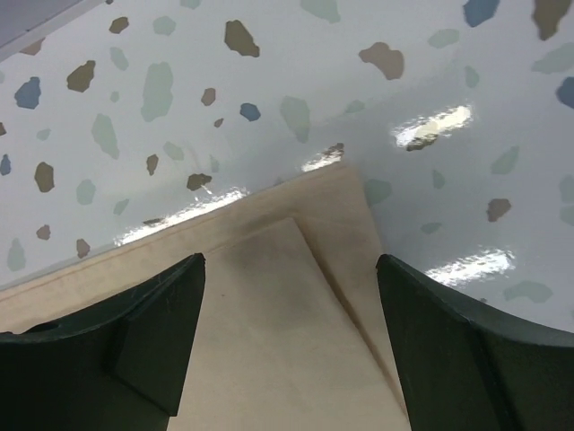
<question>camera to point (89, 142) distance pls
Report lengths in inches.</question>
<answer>6.9 inches</answer>
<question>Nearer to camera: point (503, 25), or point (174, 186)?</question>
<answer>point (503, 25)</answer>
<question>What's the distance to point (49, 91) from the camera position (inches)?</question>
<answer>6.8 inches</answer>
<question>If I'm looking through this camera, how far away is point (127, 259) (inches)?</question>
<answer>7.2 inches</answer>
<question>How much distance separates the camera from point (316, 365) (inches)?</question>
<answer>7.0 inches</answer>
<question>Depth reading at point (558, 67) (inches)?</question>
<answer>5.4 inches</answer>
